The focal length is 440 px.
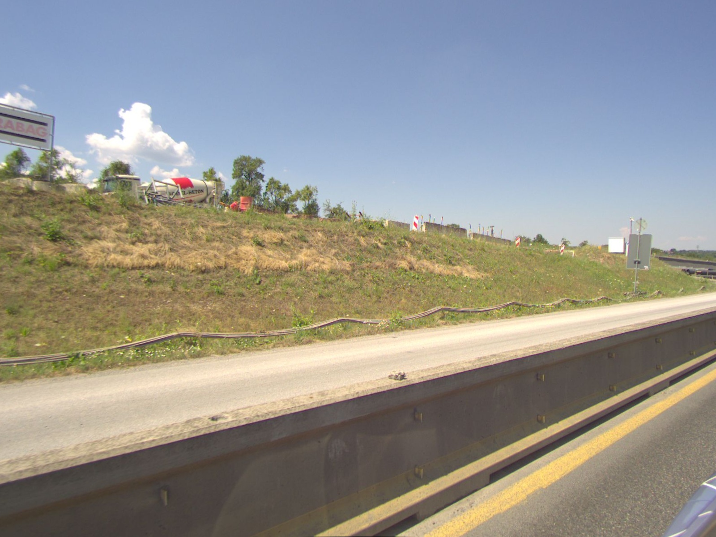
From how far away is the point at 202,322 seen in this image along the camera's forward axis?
1082cm

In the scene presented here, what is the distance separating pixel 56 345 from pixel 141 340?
2.07 metres

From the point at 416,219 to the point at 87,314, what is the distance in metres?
19.9

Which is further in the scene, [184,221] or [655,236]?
[655,236]

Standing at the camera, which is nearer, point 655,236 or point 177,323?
point 177,323

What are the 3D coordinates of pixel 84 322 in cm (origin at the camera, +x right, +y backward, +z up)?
(-585, -955, -112)

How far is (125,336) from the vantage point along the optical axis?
30.1 feet

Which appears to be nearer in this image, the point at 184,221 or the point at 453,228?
the point at 184,221

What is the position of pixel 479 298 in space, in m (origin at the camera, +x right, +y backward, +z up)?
(4.91, -17.97, -1.16)

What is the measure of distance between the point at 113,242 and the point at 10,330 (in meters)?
4.70

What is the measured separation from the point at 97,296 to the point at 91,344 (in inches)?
84.4

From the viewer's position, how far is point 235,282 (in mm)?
13322

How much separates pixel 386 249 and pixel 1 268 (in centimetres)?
1364

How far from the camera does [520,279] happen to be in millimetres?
23690

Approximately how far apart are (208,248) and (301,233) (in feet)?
14.8

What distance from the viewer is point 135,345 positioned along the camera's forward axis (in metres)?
7.70

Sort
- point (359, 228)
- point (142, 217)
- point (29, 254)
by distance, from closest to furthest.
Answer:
point (29, 254)
point (142, 217)
point (359, 228)

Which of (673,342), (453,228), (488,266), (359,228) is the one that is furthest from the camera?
(453,228)

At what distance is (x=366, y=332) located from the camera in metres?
10.4

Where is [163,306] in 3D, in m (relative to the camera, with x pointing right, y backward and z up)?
(-4.76, -10.92, -0.90)

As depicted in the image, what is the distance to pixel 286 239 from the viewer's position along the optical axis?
17.4m

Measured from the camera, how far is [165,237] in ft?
46.3

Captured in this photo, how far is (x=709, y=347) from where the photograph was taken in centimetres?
710
